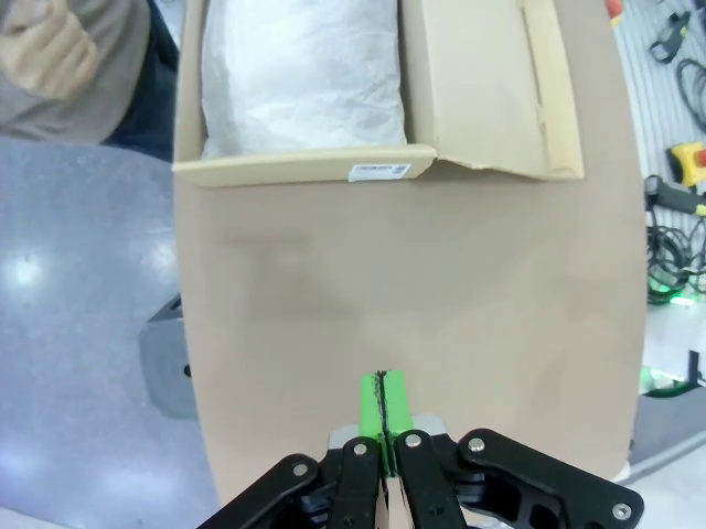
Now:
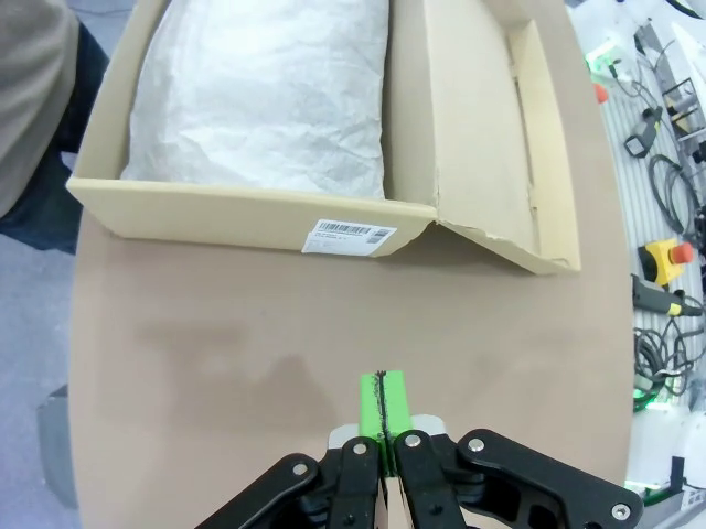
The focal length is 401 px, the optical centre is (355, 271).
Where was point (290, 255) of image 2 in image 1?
[340, 183]
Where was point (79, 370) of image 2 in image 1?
[191, 291]
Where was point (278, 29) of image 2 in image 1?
[303, 17]
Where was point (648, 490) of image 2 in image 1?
[675, 382]
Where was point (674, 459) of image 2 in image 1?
[691, 353]
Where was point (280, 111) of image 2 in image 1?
[316, 84]
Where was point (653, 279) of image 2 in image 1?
[680, 180]
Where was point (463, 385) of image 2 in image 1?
[486, 274]
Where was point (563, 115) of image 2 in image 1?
[571, 35]
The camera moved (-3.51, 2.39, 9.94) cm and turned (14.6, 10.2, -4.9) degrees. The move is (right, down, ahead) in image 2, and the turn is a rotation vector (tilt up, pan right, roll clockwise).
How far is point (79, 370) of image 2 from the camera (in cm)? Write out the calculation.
Same point in image 1: (191, 291)
Lens distortion: too large to triangulate
Depth ≈ 26.4 cm
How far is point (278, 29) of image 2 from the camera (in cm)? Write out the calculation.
Same point in image 1: (303, 17)
Lens distortion: too large to triangulate
Depth ≈ 25.4 cm
